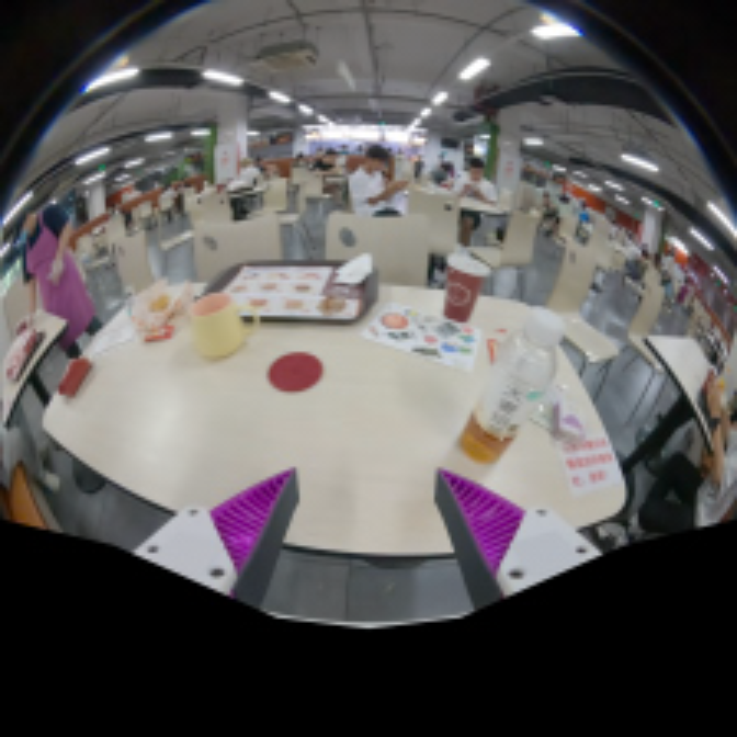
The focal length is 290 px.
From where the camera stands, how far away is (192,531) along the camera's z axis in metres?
0.076

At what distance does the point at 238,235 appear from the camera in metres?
0.848

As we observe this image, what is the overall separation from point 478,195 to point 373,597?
11.326 feet

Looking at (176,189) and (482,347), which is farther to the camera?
(176,189)

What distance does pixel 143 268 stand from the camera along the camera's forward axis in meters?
1.040

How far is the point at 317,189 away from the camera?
3382 millimetres

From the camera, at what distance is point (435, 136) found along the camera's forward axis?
18.694ft

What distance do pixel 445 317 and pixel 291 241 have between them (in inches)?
135.16

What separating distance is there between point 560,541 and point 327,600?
3.273 feet

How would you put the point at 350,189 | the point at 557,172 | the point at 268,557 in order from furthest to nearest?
1. the point at 557,172
2. the point at 350,189
3. the point at 268,557

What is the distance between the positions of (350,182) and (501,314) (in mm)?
2315

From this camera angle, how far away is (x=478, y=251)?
1973mm

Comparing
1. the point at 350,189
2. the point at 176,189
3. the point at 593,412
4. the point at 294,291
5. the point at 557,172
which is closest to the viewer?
the point at 593,412

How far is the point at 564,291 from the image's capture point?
1.236m

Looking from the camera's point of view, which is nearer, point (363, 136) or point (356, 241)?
point (356, 241)

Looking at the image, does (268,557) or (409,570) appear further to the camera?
(409,570)

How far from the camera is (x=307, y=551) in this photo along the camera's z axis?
0.866ft

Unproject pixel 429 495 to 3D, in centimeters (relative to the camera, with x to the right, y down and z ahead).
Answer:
(7.1, 14.9, 30.9)

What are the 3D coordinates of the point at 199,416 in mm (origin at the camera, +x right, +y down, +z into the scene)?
(-252, 72, 370)

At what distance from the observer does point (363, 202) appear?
7.690ft

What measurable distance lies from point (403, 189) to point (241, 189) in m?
1.703

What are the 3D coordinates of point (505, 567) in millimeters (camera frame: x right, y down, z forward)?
(42, 62, 64)

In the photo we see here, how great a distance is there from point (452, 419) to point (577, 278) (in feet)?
4.677
